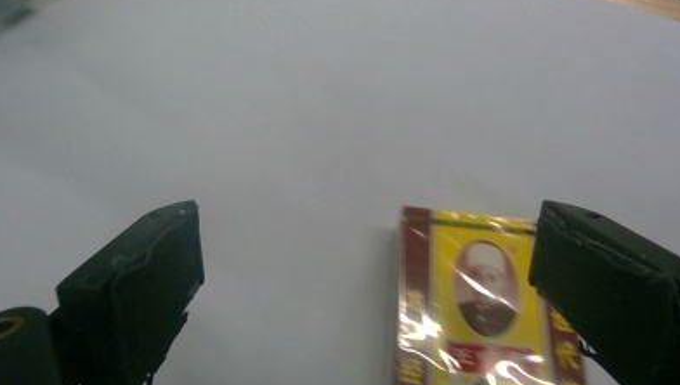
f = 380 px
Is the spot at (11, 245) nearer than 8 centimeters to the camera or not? nope
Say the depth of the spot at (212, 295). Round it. 15 centimeters.
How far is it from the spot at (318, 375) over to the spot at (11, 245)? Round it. Roughly 15 centimeters.
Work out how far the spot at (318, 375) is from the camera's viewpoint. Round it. 14 centimeters, roughly.
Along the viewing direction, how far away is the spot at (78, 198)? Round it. 17 centimeters.
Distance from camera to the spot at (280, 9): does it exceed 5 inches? yep
